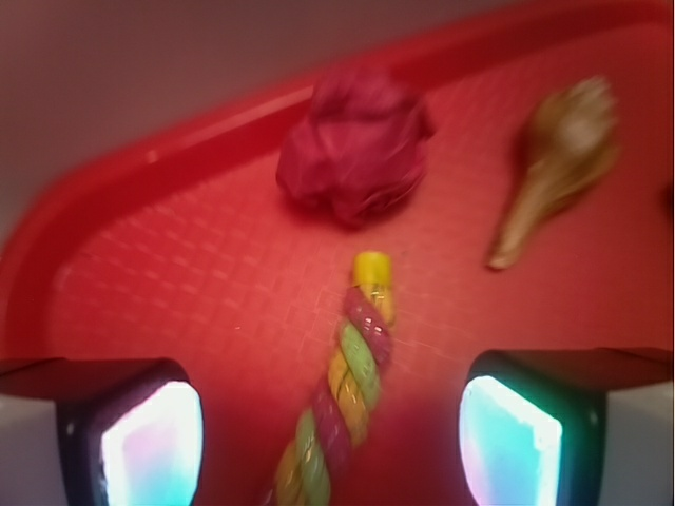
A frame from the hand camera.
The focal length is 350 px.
How much distance lies between the spot at pixel (266, 275) and the spot at pixel (226, 365), point to point (centimeters)?
Answer: 3.5
So how far away from us is the spot at pixel (266, 275) in this picture (centimeters)?
Answer: 13.2
Looking at this photo, what's the depth of the spot at pixel (659, 80) (centimeters)?
Answer: 15.6
Measure the straight-line distance from the spot at pixel (431, 266) to the spot at pixel (369, 324). Answer in centimeters.
Answer: 3.6
the depth at the spot at pixel (94, 76) (centimeters)?
Answer: 11.8
Does the spot at pixel (226, 365) fall at a range of less than 5 cm from the camera? True or false?
Answer: False.
Guess how far the spot at pixel (431, 266) is from the lens. Answer in centimeters.
Answer: 13.1
The spot at pixel (369, 324) — depth (centimeters)?
Answer: 11.3
